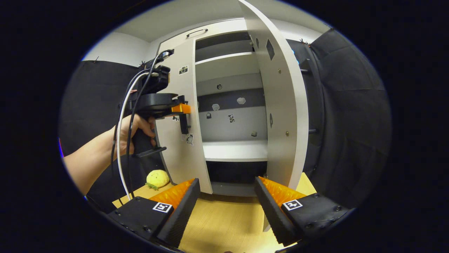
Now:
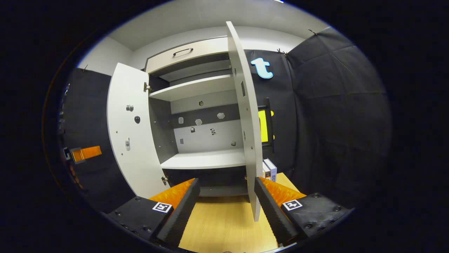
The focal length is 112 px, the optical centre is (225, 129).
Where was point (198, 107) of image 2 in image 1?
[216, 91]
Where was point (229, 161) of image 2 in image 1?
[249, 155]
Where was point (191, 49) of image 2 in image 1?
[206, 29]
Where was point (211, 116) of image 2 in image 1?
[230, 101]
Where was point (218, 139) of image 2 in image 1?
[236, 128]
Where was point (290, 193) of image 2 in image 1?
on the gripper
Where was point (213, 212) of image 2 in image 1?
[219, 212]
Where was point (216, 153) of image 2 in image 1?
[233, 144]
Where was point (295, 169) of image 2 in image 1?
[316, 169]
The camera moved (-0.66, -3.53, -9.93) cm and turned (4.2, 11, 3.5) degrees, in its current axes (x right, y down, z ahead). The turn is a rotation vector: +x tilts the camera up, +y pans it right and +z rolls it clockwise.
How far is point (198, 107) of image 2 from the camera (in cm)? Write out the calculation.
Match in image 1: (216, 91)
Lens distortion: too large to triangulate
Depth by eye ≈ 71.3 cm
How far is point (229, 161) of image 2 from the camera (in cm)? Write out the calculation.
Match in image 1: (249, 155)
Lens distortion: too large to triangulate
Depth by eye ≈ 50.0 cm
